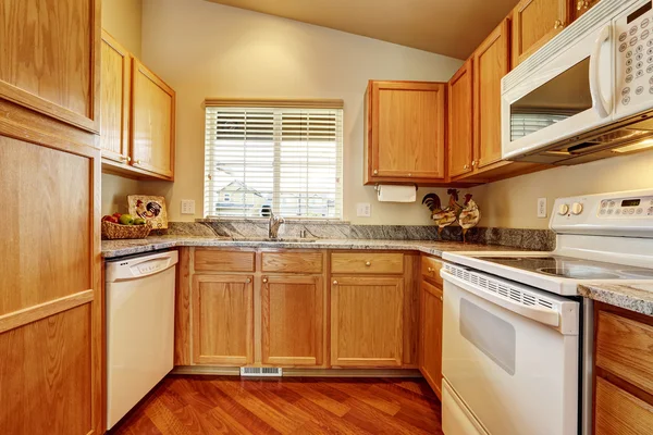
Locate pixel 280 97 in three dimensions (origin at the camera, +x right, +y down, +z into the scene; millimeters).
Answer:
(-388, -1008, 2490)

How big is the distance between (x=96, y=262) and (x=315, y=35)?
7.58 feet

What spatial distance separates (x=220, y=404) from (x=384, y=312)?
111cm

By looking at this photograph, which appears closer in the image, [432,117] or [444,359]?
[444,359]

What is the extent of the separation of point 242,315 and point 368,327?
0.83 metres

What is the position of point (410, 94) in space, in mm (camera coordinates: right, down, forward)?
(621, -910, 2188)

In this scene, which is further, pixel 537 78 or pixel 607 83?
pixel 537 78

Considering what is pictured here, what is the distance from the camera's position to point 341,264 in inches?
76.7

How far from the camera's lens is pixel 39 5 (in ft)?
3.31

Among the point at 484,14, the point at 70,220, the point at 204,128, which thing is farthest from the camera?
the point at 204,128

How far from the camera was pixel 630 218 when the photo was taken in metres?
1.05

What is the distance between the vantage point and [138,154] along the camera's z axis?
1.98 metres

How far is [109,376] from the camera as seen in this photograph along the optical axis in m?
1.39

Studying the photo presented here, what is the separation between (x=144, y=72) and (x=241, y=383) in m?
2.16

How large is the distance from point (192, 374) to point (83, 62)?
1862 mm

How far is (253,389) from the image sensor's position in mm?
1834

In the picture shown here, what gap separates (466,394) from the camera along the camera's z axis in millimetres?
1200

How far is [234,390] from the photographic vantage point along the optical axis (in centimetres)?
182

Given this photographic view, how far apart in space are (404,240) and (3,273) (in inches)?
84.6

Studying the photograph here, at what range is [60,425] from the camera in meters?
1.13

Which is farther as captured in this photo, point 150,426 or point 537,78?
point 150,426

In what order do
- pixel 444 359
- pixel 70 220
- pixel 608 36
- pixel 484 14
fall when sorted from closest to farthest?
pixel 608 36 < pixel 70 220 < pixel 444 359 < pixel 484 14

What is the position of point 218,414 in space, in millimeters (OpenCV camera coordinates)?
(-583, 1063, 1599)
